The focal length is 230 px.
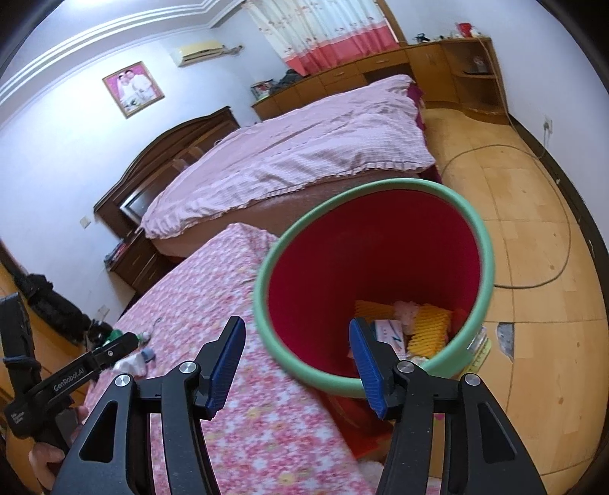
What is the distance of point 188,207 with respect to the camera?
47.66 inches

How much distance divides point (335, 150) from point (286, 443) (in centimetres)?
70.1

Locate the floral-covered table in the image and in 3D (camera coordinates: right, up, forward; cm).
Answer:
(198, 301), at (-15.8, -6.4, 34.3)

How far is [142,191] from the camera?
178.7cm

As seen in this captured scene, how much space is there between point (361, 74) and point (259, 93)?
1.632 metres

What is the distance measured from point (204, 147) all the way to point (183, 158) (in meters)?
0.302

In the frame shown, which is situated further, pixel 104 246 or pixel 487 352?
pixel 104 246

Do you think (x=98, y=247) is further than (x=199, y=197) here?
Yes

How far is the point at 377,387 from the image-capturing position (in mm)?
72

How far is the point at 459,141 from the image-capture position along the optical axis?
129.3 cm

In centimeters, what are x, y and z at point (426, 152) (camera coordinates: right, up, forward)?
(33.7, 28.5, 50.9)

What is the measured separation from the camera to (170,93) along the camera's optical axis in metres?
1.917

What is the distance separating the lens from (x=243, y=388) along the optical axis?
0.198 metres

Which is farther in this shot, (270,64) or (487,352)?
(270,64)

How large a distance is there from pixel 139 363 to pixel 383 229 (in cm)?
41.7

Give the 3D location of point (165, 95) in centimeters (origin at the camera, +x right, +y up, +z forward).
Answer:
(-153.3, 188.5, 187.0)

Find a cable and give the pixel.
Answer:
(569,228)

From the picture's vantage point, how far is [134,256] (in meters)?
1.548

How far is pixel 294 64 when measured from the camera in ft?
7.534
